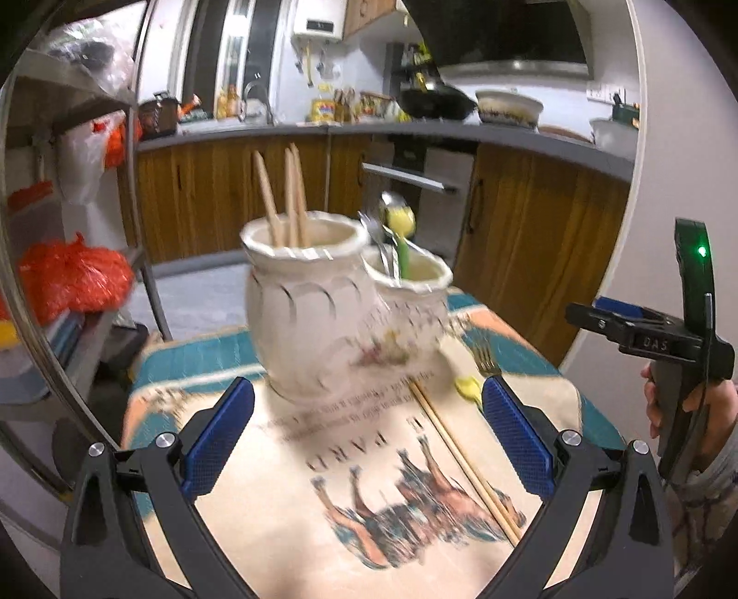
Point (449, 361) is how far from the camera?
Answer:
282 millimetres
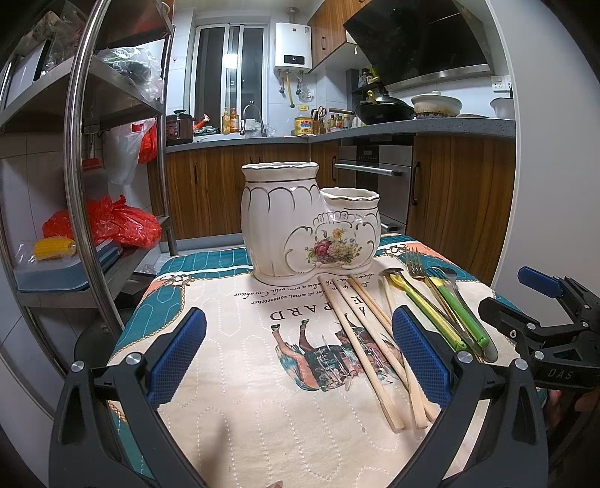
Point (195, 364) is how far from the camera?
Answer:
148 millimetres
